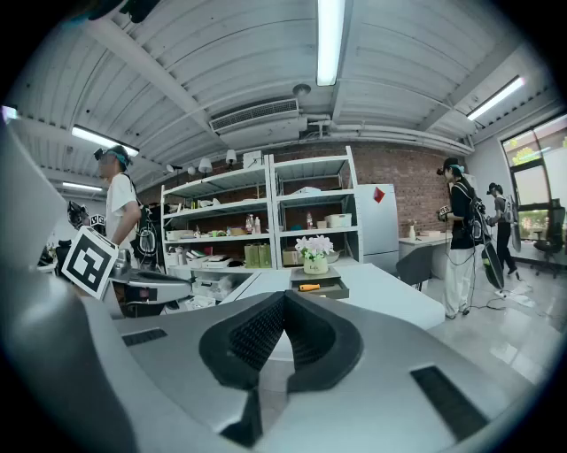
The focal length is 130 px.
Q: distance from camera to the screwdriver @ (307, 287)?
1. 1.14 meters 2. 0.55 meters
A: 2.
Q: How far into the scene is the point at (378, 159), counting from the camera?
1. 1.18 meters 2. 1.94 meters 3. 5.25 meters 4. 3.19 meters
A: 2.
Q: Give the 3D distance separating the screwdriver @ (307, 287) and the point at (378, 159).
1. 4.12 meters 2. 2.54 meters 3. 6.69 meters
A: 2.
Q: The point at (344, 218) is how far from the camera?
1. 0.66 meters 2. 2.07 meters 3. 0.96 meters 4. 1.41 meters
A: 4.
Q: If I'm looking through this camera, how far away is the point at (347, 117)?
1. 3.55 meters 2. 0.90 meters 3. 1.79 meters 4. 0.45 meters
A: 3.
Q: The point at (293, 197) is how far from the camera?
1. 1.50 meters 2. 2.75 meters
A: 1.
